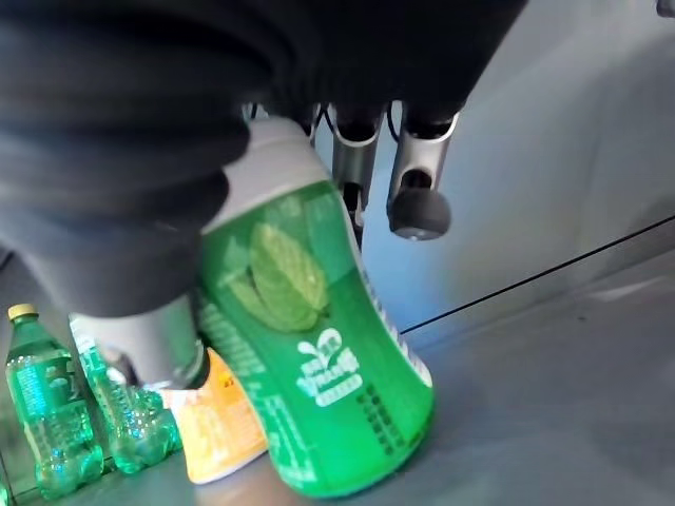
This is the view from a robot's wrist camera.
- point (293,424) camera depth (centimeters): 9
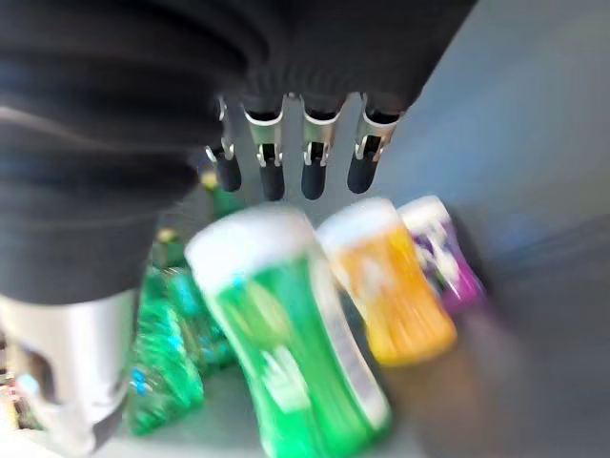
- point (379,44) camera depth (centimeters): 6
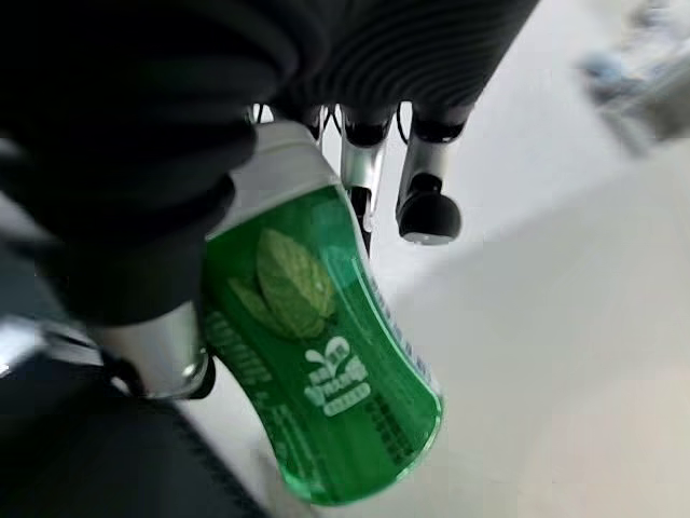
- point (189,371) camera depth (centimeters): 8
